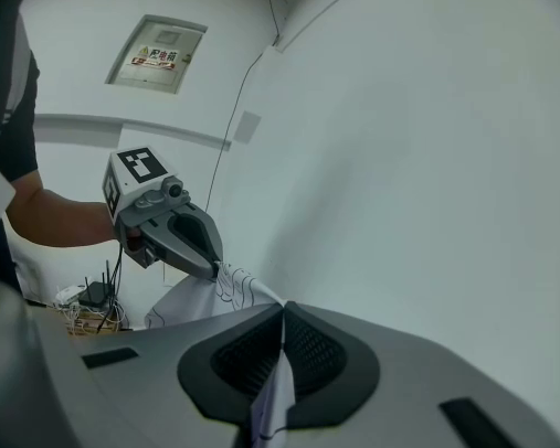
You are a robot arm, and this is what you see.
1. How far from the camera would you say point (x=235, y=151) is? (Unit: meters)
1.020 meters.
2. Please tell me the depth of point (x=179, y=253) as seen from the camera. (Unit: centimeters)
16.3 centimeters.
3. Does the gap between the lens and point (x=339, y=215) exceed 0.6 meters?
No.
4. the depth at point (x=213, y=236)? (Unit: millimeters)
207 millimeters.
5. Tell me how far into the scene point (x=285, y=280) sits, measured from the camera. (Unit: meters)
0.485 meters.
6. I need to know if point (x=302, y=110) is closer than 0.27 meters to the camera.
No.
